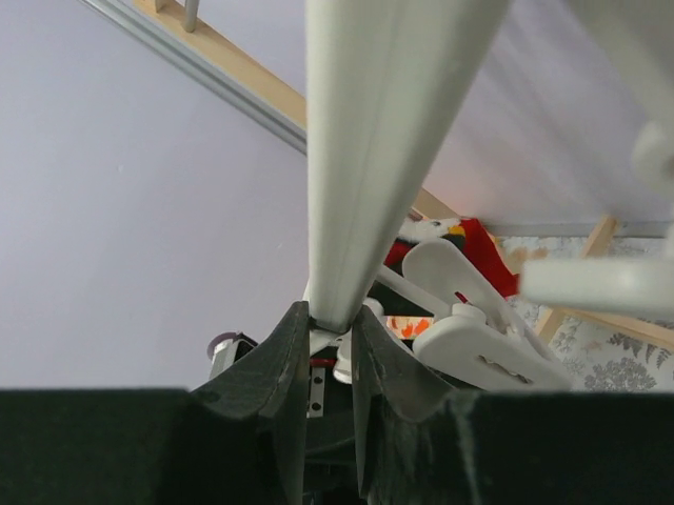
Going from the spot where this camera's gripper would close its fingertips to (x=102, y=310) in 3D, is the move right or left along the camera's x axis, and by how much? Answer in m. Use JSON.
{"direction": "left", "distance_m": 0.389}

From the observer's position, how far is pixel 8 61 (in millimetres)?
686

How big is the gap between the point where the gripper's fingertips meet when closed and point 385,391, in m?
0.073

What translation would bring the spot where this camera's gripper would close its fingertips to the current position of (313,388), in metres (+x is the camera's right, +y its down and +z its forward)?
(-0.014, 0.069, 0.148)

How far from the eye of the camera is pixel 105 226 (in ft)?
2.459

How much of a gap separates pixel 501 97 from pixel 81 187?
64.3cm

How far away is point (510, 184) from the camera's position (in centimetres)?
66.7

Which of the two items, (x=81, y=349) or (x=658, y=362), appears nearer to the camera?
(x=658, y=362)

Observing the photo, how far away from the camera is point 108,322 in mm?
755

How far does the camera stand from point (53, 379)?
723 mm

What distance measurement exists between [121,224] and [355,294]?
0.744m

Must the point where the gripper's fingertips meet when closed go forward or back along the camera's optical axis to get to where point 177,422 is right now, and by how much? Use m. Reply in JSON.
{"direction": "back", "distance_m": 0.116}

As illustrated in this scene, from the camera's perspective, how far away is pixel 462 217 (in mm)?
869

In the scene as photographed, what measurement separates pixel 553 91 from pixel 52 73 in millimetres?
722

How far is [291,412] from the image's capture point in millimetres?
74

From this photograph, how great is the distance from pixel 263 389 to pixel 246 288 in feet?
2.579

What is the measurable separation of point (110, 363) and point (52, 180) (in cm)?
31.2

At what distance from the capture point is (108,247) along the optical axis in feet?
2.468

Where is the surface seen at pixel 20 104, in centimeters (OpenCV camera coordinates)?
(-48.8, -22.8, 69.5)

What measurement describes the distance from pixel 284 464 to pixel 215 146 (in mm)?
806

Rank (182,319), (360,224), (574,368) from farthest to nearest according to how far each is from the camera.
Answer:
(182,319), (574,368), (360,224)

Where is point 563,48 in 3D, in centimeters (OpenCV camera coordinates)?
(20.1, -18.1, 40.3)

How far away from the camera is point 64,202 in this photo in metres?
0.724

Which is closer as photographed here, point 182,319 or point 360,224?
point 360,224

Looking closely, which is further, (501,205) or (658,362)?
(501,205)

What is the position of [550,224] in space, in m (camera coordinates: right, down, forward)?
(0.332, -0.043, 0.708)

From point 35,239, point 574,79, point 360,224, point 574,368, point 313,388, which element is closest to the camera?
point 360,224
